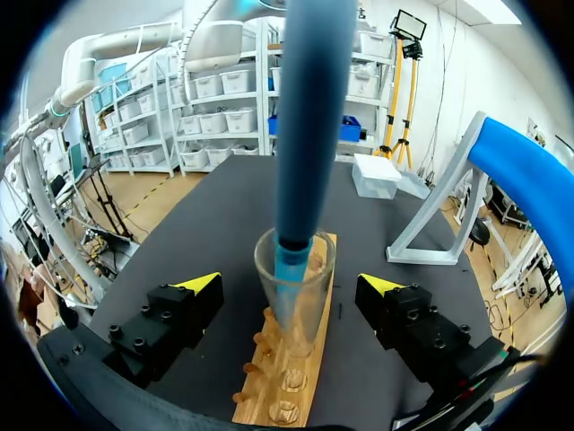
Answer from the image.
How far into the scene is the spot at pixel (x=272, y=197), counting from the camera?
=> 44 cm
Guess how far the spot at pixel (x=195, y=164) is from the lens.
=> 204 cm
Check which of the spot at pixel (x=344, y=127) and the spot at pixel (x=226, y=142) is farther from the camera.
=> The spot at pixel (x=226, y=142)
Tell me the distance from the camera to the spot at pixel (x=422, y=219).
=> 23 cm
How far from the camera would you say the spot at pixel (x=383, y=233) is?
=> 34 cm
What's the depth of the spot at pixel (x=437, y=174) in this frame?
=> 206 cm
